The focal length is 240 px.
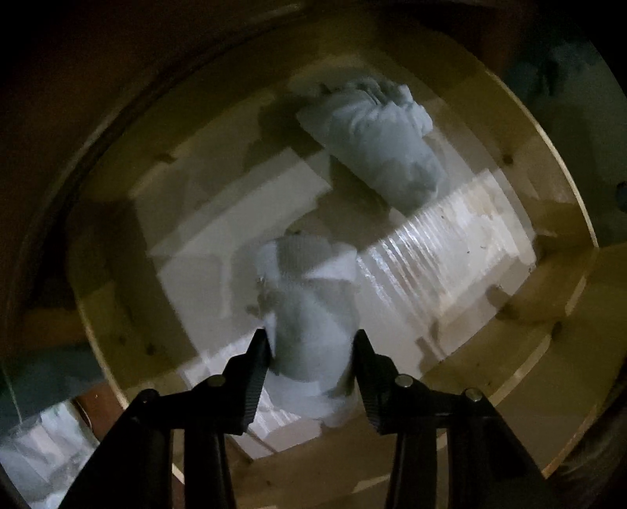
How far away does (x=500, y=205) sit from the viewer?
0.497 feet

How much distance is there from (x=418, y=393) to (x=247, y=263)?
135 mm

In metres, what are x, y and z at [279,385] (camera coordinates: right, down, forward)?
(-0.014, 0.054, 0.102)

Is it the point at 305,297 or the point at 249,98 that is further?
the point at 249,98

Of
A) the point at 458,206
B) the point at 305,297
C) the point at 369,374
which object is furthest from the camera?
the point at 458,206

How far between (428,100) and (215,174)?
201 mm

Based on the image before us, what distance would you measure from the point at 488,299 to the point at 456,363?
0.186 ft

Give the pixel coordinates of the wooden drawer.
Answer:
(525, 372)

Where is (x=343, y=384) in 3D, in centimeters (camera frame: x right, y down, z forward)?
(1.5, 5.1, 9.8)

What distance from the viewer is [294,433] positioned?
0.156 metres

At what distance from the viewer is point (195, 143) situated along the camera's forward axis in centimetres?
17.3

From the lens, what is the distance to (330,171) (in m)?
0.164

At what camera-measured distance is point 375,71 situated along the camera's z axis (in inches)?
6.51

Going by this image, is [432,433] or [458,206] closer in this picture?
[432,433]

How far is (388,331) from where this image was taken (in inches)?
6.12

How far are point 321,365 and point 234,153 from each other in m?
0.166

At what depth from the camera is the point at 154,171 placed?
0.571ft

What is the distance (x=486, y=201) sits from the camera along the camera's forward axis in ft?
0.502
